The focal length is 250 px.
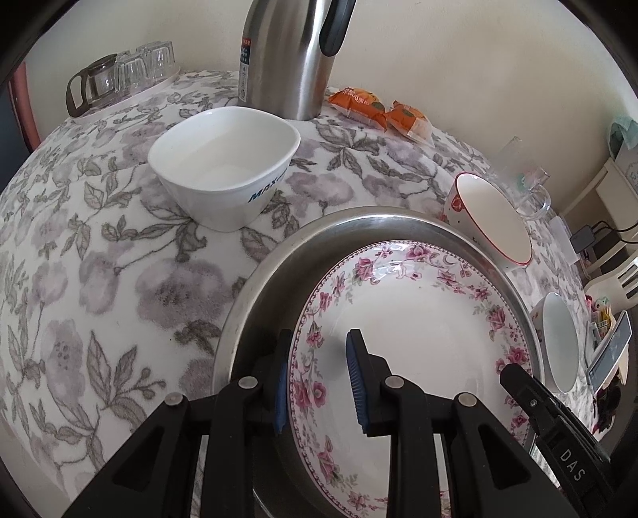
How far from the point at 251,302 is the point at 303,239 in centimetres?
4.5

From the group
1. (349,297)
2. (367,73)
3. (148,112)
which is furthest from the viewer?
(367,73)

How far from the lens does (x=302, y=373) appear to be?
4.17 inches

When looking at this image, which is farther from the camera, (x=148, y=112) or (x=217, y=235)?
(x=148, y=112)

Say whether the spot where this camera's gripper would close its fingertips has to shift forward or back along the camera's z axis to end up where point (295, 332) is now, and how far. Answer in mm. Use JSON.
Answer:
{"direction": "back", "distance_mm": 28}

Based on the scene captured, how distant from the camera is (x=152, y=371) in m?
0.128

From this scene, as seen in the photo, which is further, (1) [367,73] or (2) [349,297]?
(1) [367,73]

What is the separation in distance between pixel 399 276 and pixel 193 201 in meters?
0.148

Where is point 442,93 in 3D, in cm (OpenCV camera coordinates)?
(25.6, -37.3, 35.2)

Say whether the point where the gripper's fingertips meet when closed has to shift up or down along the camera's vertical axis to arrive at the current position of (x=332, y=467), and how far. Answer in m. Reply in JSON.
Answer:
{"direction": "down", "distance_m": 0.059}

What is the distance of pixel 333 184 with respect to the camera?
9.34 inches

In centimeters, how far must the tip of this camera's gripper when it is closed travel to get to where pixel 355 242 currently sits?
6.0

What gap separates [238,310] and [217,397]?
0.043 meters

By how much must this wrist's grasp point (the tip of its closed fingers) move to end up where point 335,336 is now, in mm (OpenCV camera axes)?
(10, 0, 1)

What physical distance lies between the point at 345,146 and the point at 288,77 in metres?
0.118

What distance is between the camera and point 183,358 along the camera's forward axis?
13.8 cm

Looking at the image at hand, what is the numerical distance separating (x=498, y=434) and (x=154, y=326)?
0.639 ft

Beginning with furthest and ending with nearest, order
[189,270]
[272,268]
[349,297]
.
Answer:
1. [189,270]
2. [349,297]
3. [272,268]

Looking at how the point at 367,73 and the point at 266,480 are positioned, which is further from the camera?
the point at 367,73

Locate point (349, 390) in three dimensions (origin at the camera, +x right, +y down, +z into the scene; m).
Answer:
(0.017, 0.063, 0.121)

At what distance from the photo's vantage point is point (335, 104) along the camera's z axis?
0.293 metres

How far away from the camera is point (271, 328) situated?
109 mm

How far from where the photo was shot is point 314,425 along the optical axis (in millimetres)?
101

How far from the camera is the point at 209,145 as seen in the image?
0.193 metres

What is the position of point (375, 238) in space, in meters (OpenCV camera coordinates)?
(0.036, -0.023, 0.151)

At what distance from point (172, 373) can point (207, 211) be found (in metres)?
0.113

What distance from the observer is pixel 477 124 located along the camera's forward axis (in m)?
0.381
